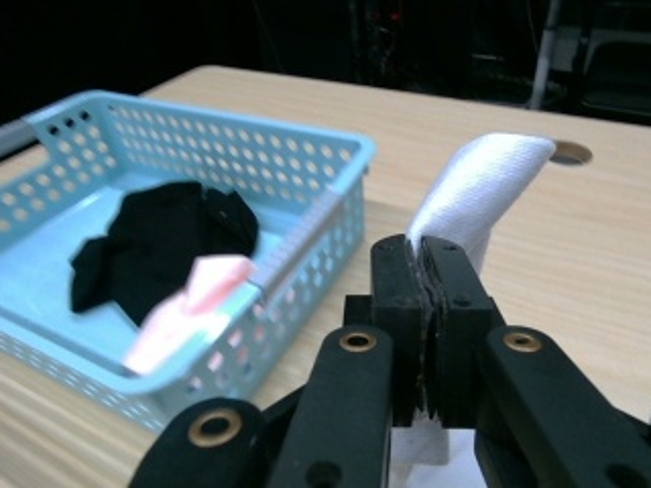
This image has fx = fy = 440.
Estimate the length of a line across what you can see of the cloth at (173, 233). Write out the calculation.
True span: about 13.6 cm
Endpoints: (72, 298), (237, 194)
Span in the image = sqrt((237 - 72)^2 + (298 - 194)^2) = 195 px
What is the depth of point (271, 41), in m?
1.528
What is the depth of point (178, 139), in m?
0.380
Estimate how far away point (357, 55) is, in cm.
153.8
